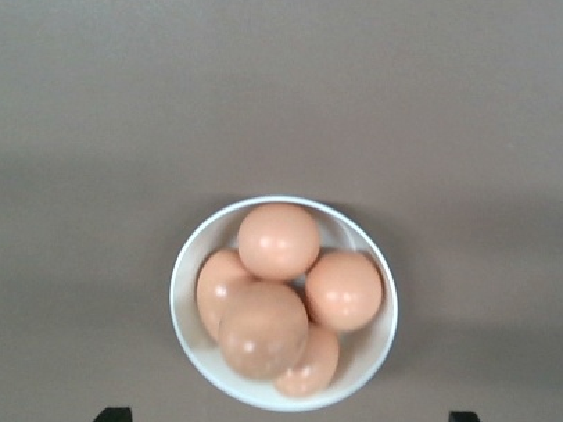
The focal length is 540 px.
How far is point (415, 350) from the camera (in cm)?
32.9
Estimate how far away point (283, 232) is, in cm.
26.6
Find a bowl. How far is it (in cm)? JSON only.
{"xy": [365, 349], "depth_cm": 29.3}
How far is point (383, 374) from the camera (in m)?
0.336
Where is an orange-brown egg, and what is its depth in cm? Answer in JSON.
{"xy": [344, 283], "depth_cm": 27.1}
